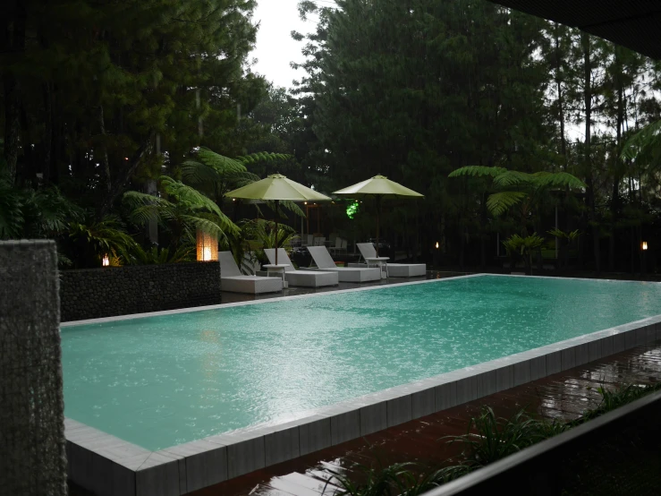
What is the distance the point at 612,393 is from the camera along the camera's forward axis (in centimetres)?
503

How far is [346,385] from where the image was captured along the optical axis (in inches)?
251

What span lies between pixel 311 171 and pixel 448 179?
1308cm

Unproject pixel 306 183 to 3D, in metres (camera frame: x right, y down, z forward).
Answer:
(-1.14, -3.01, 32.34)

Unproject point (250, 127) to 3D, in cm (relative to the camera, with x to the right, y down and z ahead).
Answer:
(-254, -384, 2192)

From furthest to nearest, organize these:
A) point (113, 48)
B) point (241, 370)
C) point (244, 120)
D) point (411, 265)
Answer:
1. point (244, 120)
2. point (411, 265)
3. point (113, 48)
4. point (241, 370)

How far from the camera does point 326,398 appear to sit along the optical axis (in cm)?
593

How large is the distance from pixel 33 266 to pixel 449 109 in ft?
62.6

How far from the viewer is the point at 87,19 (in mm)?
9789

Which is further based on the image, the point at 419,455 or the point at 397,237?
the point at 397,237

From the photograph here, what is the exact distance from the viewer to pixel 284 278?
14.5 metres

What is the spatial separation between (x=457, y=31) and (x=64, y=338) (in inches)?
613

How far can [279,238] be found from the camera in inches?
645

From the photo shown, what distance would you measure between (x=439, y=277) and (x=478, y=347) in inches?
335

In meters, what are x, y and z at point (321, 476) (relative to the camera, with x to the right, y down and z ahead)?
(-0.05, 1.29, 3.87)

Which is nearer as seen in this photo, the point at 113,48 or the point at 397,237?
the point at 113,48

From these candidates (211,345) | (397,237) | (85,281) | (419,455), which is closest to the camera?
(419,455)

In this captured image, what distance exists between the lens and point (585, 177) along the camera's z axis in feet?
58.9

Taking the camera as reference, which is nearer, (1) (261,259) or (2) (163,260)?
(2) (163,260)

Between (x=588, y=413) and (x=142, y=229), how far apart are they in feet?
36.5

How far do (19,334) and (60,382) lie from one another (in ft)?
0.55

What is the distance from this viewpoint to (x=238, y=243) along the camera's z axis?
1499cm

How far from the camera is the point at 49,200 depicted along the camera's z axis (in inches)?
370
